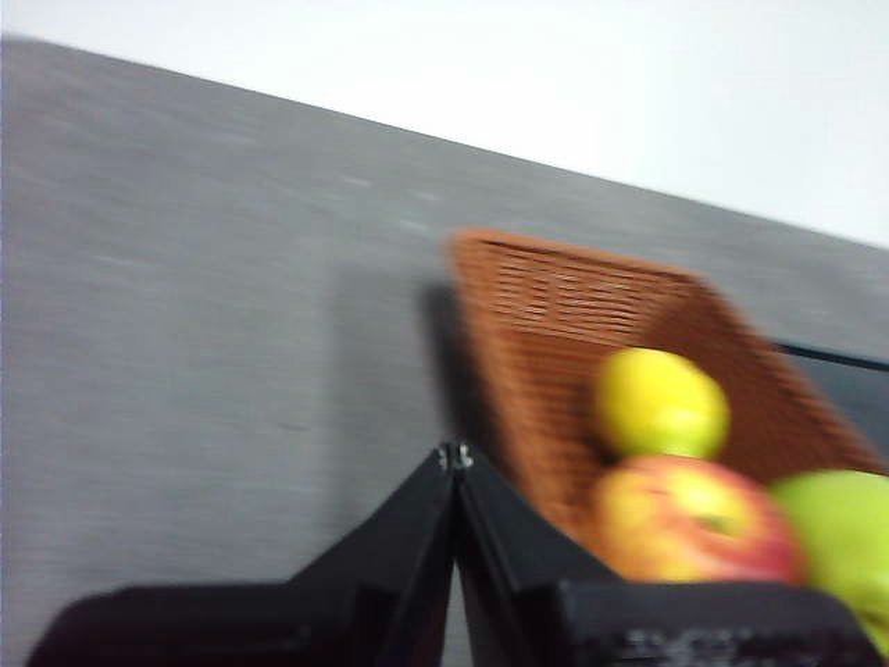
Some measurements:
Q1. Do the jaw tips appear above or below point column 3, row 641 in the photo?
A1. In the photo, the jaw tips are above point column 3, row 641.

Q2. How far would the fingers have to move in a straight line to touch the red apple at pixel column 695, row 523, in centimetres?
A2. I'd put it at 12.6 centimetres.

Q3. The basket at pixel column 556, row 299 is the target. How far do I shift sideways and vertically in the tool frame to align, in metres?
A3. Move 0.067 metres right and 0.052 metres down.

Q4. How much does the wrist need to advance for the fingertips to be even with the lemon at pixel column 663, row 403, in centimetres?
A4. Approximately 15.2 centimetres.

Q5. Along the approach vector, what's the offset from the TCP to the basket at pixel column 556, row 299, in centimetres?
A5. The basket at pixel column 556, row 299 is 28.4 centimetres ahead.

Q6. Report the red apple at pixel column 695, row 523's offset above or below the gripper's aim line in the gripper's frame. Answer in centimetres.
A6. It's 6.6 centimetres down in the gripper's frame.

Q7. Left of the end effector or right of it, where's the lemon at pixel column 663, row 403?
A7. Should be right.

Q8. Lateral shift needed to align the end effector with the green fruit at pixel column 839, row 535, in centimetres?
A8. It's 14.2 centimetres right.

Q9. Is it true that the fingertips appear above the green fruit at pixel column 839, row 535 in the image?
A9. Yes.

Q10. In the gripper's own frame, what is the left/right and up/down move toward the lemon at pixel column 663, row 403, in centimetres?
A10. It's 9.8 centimetres right and 6.3 centimetres down in the gripper's frame.

